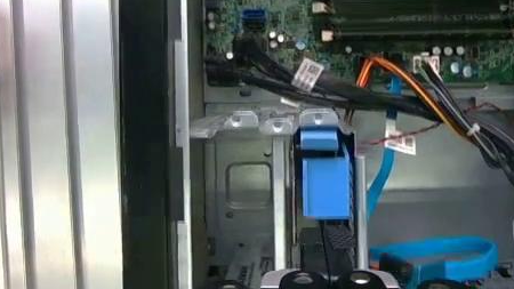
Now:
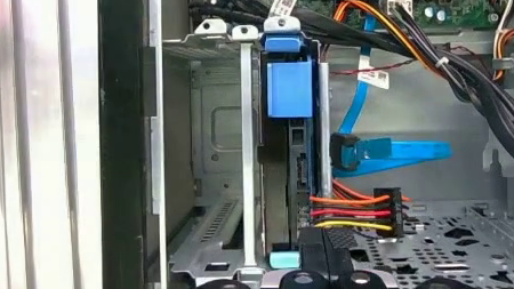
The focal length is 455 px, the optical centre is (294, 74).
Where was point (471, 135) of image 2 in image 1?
[496, 190]
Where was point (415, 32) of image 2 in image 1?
[443, 96]
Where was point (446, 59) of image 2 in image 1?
[477, 127]
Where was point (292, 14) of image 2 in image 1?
[318, 81]
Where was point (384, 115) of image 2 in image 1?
[406, 170]
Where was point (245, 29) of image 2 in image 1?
[278, 122]
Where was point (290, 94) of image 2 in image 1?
[327, 194]
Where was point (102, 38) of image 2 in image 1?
[125, 140]
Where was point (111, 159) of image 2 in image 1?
[135, 271]
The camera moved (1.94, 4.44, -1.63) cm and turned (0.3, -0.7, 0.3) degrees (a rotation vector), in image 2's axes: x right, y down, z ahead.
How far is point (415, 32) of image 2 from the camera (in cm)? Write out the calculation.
Match in image 1: (443, 96)
Lens distortion: small
Without the rotation = (443, 96) rotated by (-0.3, 0.7, -0.3) degrees = (449, 98)
Parallax in y = 98 − 32 = 66 px
Pixels from centre = 98 − 74 = 24 px
Depth = (focal length × move down − pixels from centre × move ahead) ÷ parallax = (455 × 4.44 − 24 × (-1.63)) ÷ 66 = (2020.2 − (-39.12)) ÷ 66 = 2059.32 ÷ 66 = 31.2 cm
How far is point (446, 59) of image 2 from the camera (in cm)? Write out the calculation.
Match in image 1: (477, 127)
Lens distortion: small
Without the rotation = (477, 127) rotated by (-0.3, 0.7, -0.3) degrees = (484, 129)
Parallax in y = 129 − 59 = 70 px
Pixels from centre = 129 − 74 = 55 px
Depth = (focal length × move down − pixels from centre × move ahead) ÷ parallax = (455 × 4.44 − 55 × (-1.63)) ÷ 70 = (2020.2 − (-89.65)) ÷ 70 = 2109.85 ÷ 70 = 30.1 cm
